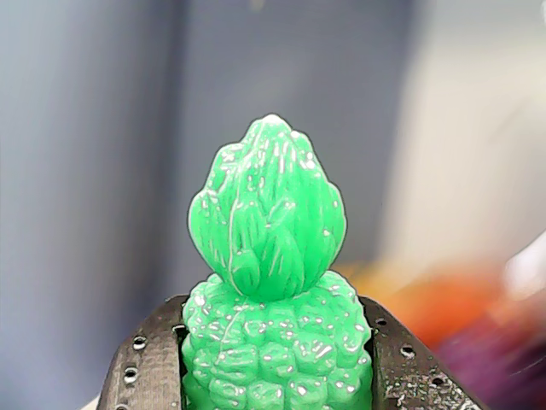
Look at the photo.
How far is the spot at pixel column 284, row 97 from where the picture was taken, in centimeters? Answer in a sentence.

Looking through the camera, the spot at pixel column 284, row 97 is about 38.5 centimeters away.

